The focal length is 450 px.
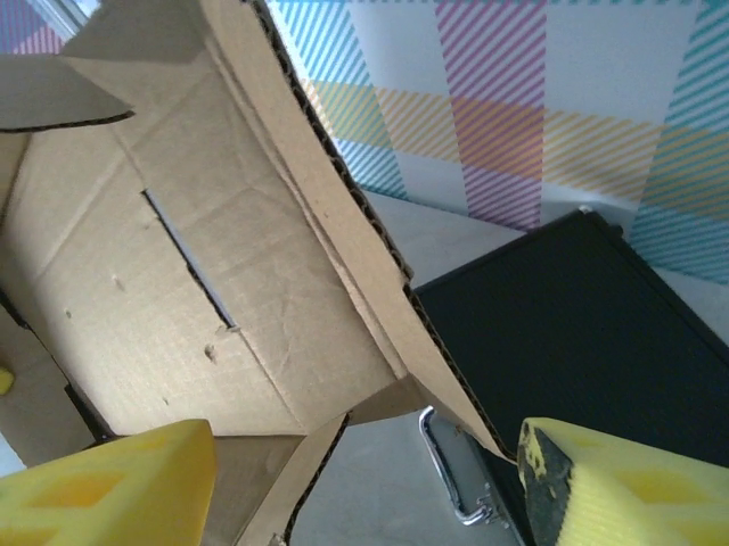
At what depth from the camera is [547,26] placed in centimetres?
31.3

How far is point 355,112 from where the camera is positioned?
0.508m

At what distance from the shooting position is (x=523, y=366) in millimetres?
363

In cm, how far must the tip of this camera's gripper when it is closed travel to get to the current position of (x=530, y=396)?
29.6

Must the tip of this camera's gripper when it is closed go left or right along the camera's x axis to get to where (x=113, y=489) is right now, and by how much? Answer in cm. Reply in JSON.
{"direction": "left", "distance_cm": 3.8}

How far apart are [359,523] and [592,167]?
379 mm

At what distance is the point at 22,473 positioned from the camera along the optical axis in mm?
69

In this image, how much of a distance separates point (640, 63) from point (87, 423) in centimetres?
47.7

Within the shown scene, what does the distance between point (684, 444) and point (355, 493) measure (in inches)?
10.45

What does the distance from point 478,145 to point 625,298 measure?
19.6 cm

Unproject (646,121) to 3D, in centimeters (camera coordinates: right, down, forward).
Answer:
(21.4, -11.5, 33.1)

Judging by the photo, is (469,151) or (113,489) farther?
(469,151)

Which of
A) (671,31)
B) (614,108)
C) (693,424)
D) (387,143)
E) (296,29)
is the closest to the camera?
(671,31)

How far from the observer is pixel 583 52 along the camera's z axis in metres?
0.314

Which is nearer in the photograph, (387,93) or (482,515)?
(482,515)

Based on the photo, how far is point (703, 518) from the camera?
5.8 centimetres

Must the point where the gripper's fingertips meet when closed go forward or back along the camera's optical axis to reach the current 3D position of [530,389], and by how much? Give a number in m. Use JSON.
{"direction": "forward", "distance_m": 0.260}

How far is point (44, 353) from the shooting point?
329 millimetres

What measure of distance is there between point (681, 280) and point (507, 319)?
0.189m

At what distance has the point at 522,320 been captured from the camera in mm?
383

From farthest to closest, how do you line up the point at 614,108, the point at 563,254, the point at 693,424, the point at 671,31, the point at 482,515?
the point at 563,254 → the point at 482,515 → the point at 614,108 → the point at 693,424 → the point at 671,31

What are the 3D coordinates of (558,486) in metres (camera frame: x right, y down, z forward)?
(0.035, 0.037, 0.077)

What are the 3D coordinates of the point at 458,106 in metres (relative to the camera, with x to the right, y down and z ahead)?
(0.093, -0.158, 0.419)

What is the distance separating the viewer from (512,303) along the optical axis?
394 millimetres

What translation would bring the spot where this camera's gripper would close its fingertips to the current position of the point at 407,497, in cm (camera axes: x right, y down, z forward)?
(4.1, 16.5, 30.6)

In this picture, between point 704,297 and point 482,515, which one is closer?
point 482,515

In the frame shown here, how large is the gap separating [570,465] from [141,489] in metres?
0.068
